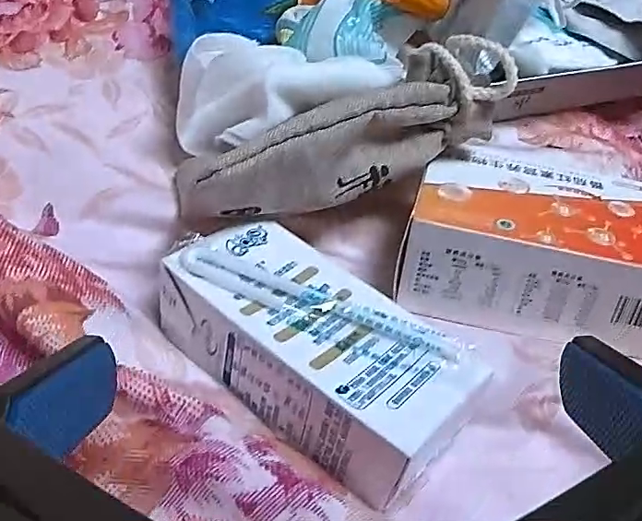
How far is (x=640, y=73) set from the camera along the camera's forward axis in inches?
14.66

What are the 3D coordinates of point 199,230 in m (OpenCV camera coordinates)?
(-0.050, -0.012, 0.282)

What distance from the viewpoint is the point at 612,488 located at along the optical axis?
0.069 meters

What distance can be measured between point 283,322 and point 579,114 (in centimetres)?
26.5

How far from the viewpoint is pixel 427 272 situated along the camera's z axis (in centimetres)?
26.8

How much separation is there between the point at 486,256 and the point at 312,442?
98mm

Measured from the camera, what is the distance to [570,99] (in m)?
0.380

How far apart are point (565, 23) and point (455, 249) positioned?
211mm

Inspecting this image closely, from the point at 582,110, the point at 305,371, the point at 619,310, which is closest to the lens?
the point at 305,371

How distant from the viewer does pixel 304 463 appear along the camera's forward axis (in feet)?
0.702

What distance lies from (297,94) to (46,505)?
0.836ft

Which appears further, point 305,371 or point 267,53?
point 267,53

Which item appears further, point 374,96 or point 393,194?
point 393,194

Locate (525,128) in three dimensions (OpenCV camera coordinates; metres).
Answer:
(0.118, -0.075, 0.381)

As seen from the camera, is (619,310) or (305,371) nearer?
(305,371)

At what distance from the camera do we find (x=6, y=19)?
0.403 meters

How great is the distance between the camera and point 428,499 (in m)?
0.214

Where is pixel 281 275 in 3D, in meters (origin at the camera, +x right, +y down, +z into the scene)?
(-0.014, 0.005, 0.245)

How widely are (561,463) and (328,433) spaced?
0.086 meters

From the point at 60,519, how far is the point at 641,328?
0.253 meters

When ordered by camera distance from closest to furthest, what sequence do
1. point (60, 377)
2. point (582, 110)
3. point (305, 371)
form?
point (60, 377) → point (305, 371) → point (582, 110)

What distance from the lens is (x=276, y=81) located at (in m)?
0.297

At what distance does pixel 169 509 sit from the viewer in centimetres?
17.2
